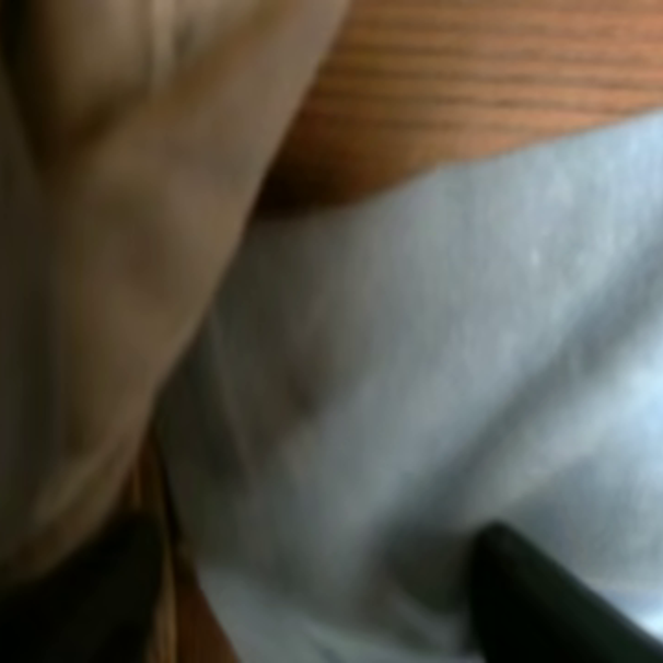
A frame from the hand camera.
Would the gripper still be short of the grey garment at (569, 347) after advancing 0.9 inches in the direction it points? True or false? False.
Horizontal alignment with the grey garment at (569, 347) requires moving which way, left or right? Right.
